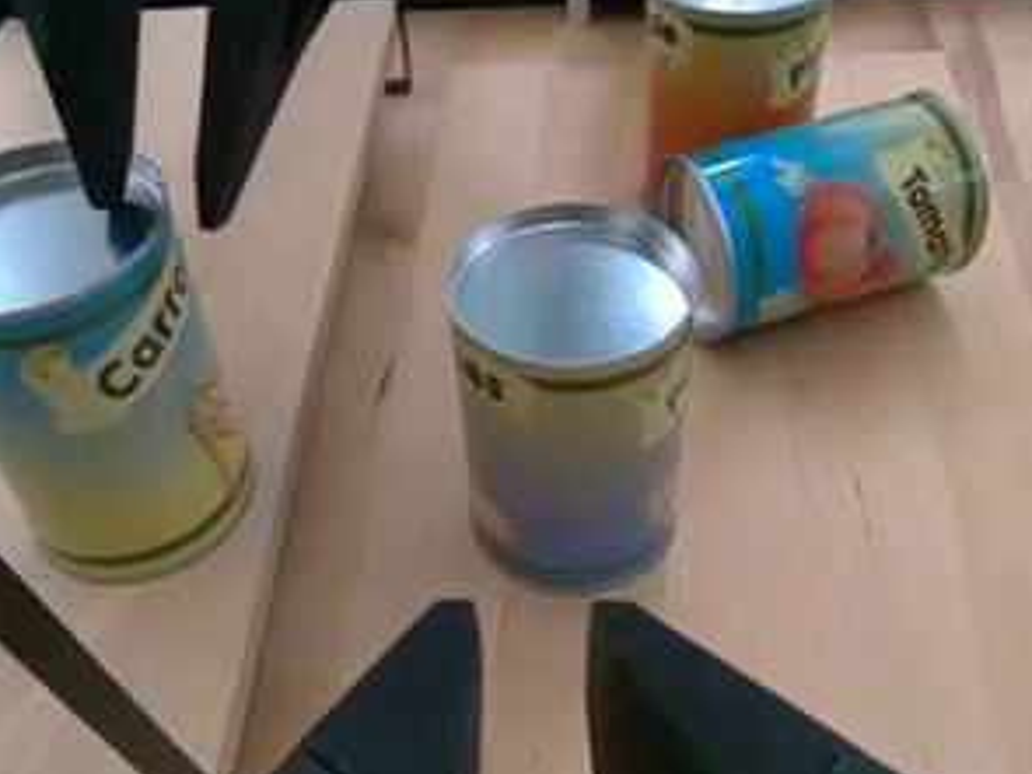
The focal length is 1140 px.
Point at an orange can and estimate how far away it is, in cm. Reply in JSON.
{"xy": [739, 36], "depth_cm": 39.1}
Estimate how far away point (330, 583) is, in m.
0.37
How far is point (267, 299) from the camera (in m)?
0.39
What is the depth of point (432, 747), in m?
0.07
